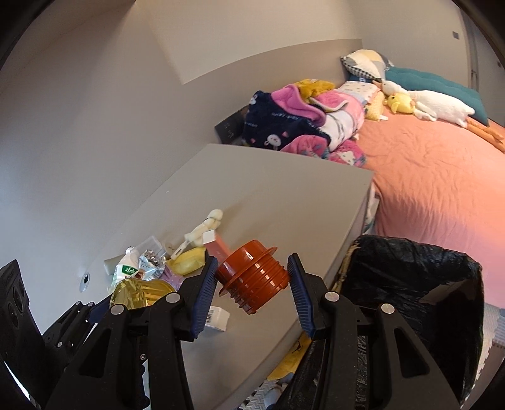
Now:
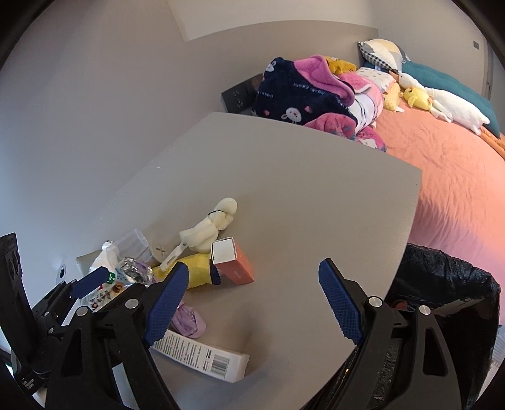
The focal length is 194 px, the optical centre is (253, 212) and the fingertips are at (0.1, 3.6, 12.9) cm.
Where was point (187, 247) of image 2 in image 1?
[189, 243]
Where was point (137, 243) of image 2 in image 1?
[154, 246]
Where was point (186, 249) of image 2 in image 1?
[188, 244]
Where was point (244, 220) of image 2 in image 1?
[231, 224]
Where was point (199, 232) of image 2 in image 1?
[196, 232]
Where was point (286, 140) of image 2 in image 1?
[262, 164]
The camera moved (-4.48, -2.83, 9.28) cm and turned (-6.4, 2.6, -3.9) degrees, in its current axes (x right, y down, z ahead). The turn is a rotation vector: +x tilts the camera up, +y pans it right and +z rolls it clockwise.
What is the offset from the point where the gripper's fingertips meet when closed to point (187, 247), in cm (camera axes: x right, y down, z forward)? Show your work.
In image 1: (189, 243)
Lens distortion: small
Without the rotation = (189, 243) rotated by (6.4, -2.6, 3.9) degrees = (179, 217)
Disparity in y = 217 - 247 = -30 px
Pixels from centre = 217 - 212 = 5 px
Depth = (focal length * move down - pixels from centre * move ahead) / disparity = (194 * (-2.83) - 5 * 9.28) / (-30) = (-549.02 - 46.4) / (-30) = -595.42 / (-30) = 19.8 cm
Right of the camera ~ -7.0 cm
Down from the camera ~ 3.8 cm
From the fingertips = (right, down, depth) - fingertips = (-7.0, 3.8, 19.8) - (0.1, 3.6, 12.9) = (-7.1, 0.2, 6.9) cm
Would the fingertips close on that exact spot? no
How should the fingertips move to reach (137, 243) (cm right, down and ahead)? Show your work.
In image 1: (154, 246)
Lens distortion: large, but it has little effect on this depth
Without the rotation = (154, 246) rotated by (6.4, -2.6, 3.9) degrees = (142, 217)
Disparity in y = 217 - 243 = -26 px
Pixels from centre = 217 - 212 = 5 px
Depth = (focal length * move down - pixels from centre * move ahead) / disparity = (194 * (-2.83) - 5 * 9.28) / (-26) = (-549.02 - 46.4) / (-26) = -595.42 / (-26) = 22.9 cm
Right of the camera ~ -15.9 cm
Down from the camera ~ 4.2 cm
From the fingertips = (right, down, depth) - fingertips = (-15.9, 4.2, 22.9) - (0.1, 3.6, 12.9) = (-16.0, 0.6, 10.0) cm
Would the fingertips close on that exact spot? no
